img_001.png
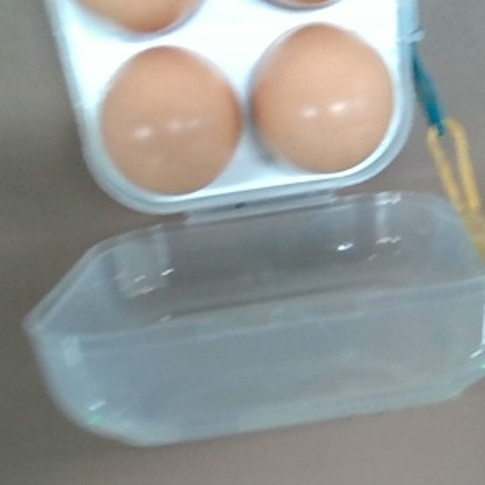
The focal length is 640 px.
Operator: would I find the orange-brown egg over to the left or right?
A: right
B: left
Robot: A
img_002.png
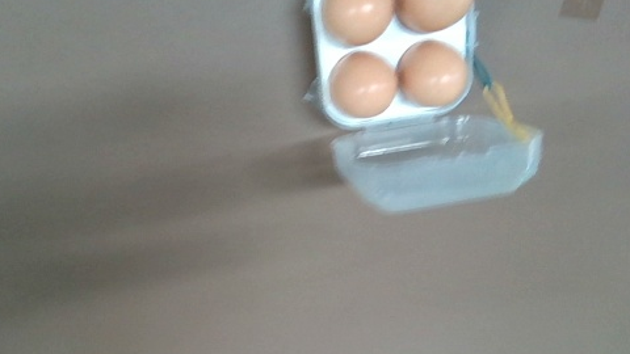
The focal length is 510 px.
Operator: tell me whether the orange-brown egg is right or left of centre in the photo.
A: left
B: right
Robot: B
